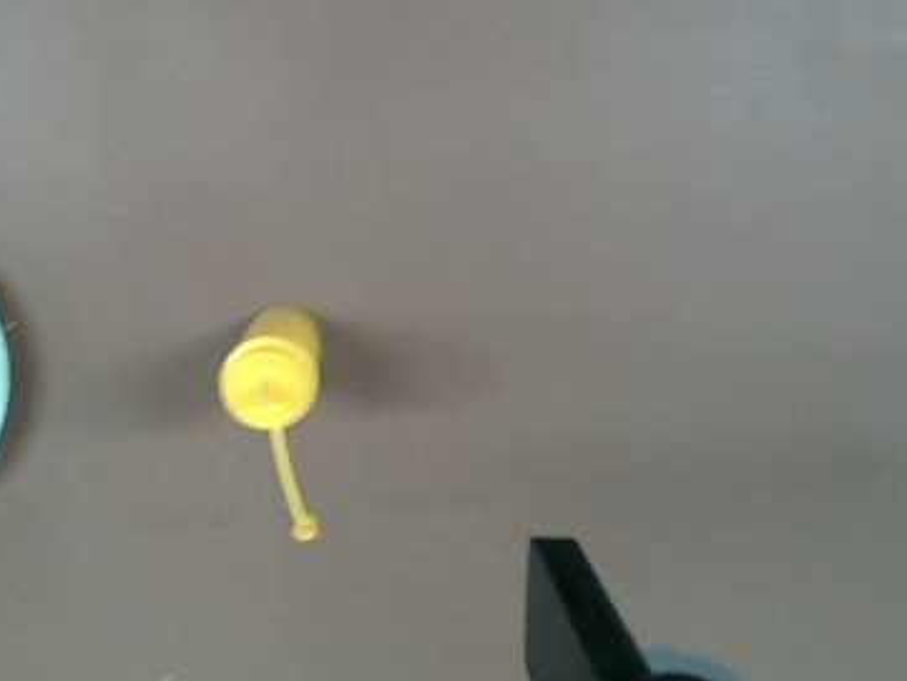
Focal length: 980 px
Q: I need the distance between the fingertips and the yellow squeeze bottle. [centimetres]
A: roughly 32 cm
